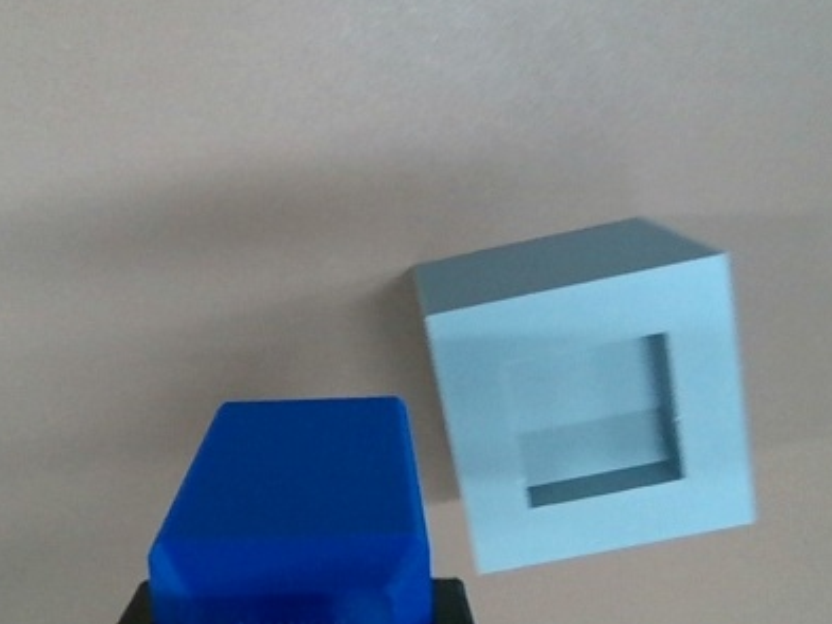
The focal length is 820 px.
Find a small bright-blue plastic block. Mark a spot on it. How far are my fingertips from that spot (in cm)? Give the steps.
Where the fingertips would meet: pixel (307, 598), depth ~ 15.5 cm
Small bright-blue plastic block: pixel (291, 551), depth ~ 13.7 cm
Ahead = object depth - fingertip depth = 13.7 - 15.5 = -1.8 cm
Right of the fingertips ~ -0.2 cm
Down from the fingertips ~ -1.4 cm
Distance = sqrt(ahead**2 + right**2 + down**2) = sqrt((-1.8)**2 + (-0.2)**2 + (-1.4)**2) = 2.3 cm
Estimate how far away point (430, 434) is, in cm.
33.9
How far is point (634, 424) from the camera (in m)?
0.27
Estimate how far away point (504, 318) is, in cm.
24.4
